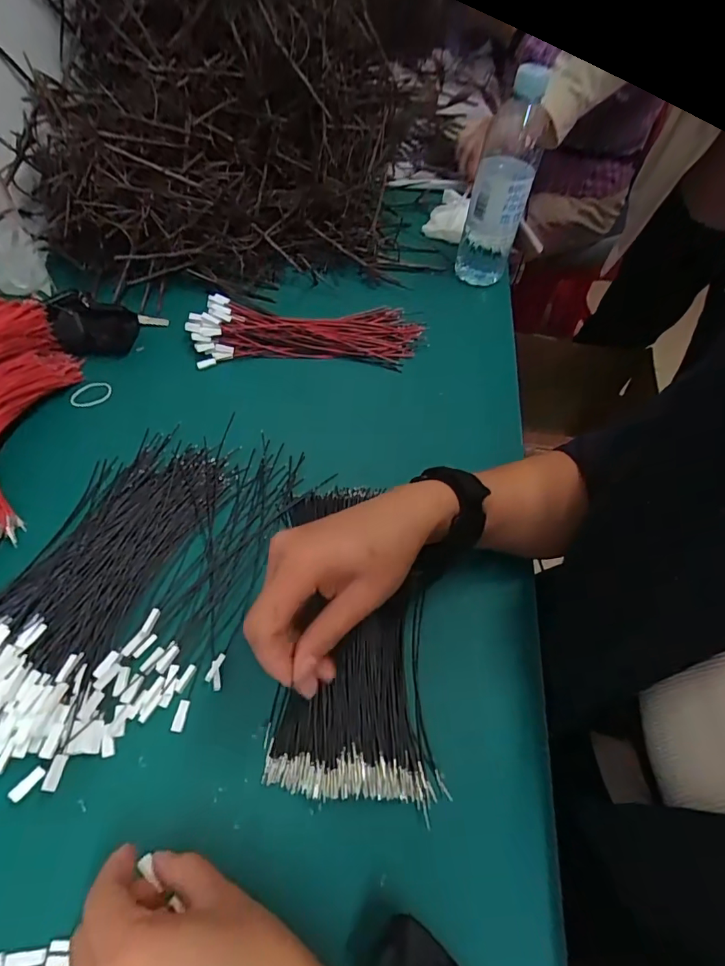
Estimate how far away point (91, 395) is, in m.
0.501
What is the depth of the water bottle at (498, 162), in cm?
58.0
